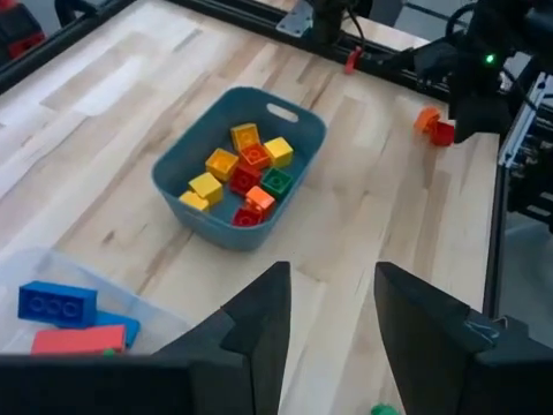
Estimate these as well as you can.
### In an image editor, if I drag the green block at [275, 180] horizontally until it overlaps the gripper, which direction, left or right, do I drag? Return JSON.
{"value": "right"}

### Scanning the image column by column from left to right, which do you reach first, the yellow block at [278, 148] or the orange block at [91, 340]? Return JSON.
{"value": "the orange block"}

### Which side of the orange block at [91, 340] is the midpoint between the orange block at [91, 340] and the red block at [247, 176], right or left? Return JSON.
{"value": "right"}

